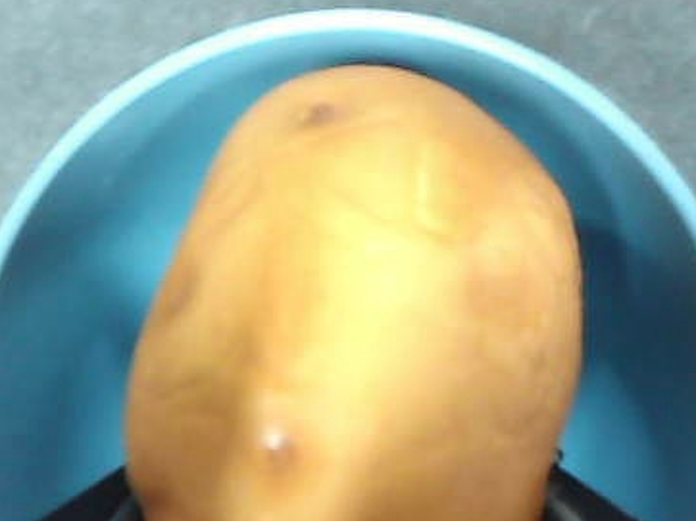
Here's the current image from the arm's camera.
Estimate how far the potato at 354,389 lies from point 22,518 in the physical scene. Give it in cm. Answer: 7.8 centimeters
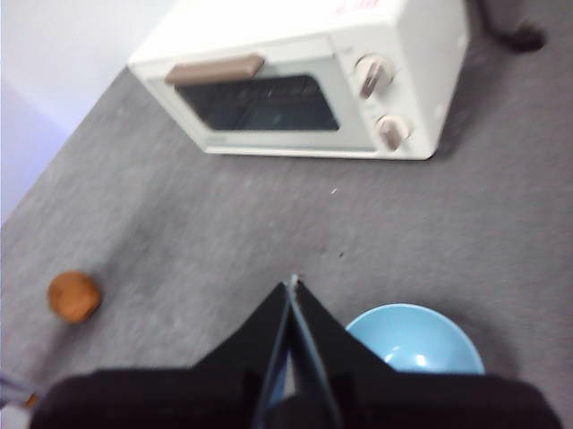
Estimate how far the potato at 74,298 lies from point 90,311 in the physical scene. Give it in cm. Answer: 3.2 centimeters
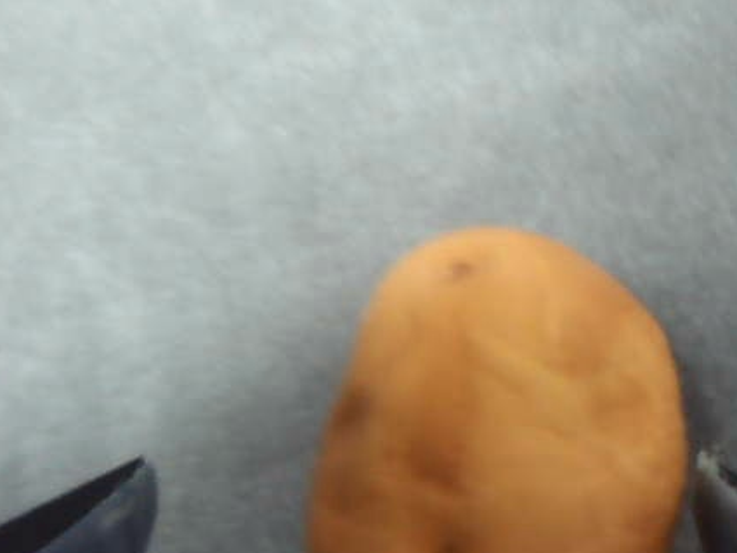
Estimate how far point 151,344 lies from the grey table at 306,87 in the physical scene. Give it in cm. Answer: 7.5 centimeters
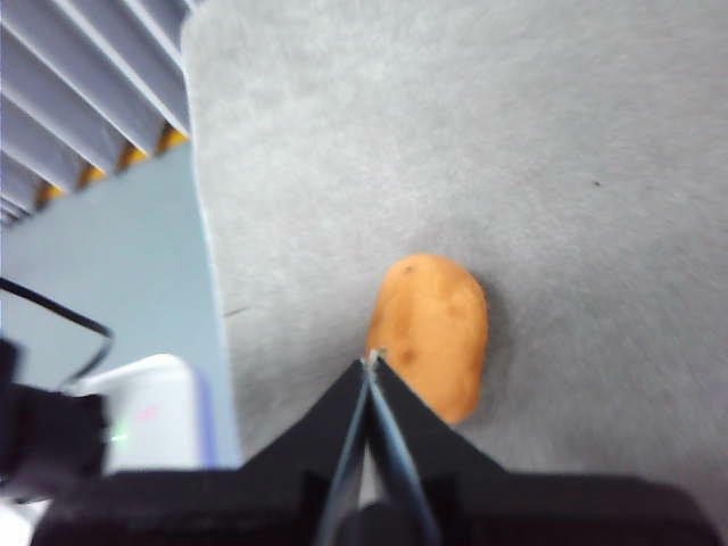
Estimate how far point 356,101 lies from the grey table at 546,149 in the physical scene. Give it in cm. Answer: 14.5 centimeters
